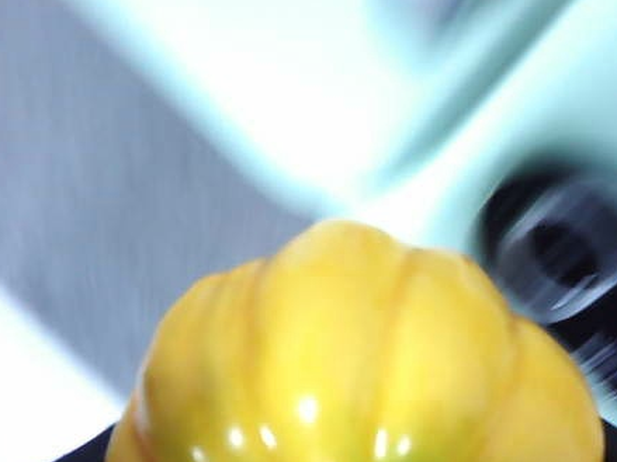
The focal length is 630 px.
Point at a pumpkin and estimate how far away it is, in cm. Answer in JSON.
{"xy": [359, 433], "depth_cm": 7.6}
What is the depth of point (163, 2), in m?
0.260
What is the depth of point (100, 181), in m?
0.285
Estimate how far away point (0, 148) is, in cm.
29.0
